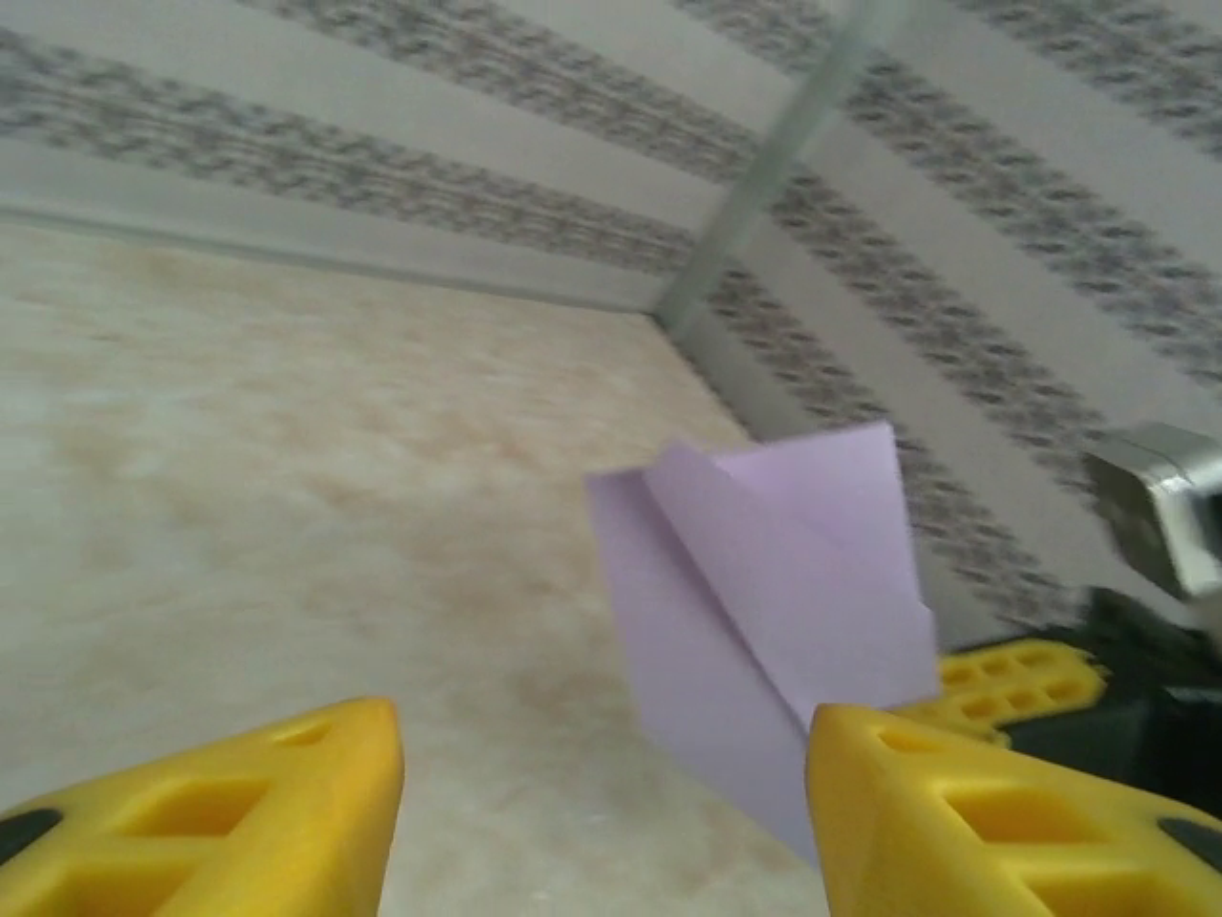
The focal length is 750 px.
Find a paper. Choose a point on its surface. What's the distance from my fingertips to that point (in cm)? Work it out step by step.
Where the fingertips would meet: pixel (604, 739), depth ~ 9.4 cm
Paper: pixel (760, 568), depth ~ 22.3 cm
Forward = object depth - fingertip depth = 22.3 - 9.4 = 12.9 cm
Right of the fingertips ~ 4.7 cm
Down from the fingertips ~ -0.4 cm
Total distance = sqrt(forward**2 + right**2 + down**2) = sqrt(12.9**2 + 4.7**2 + (-0.4)**2) = 13.7 cm
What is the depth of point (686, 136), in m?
0.814
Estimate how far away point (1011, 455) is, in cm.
72.1
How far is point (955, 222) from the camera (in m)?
0.752
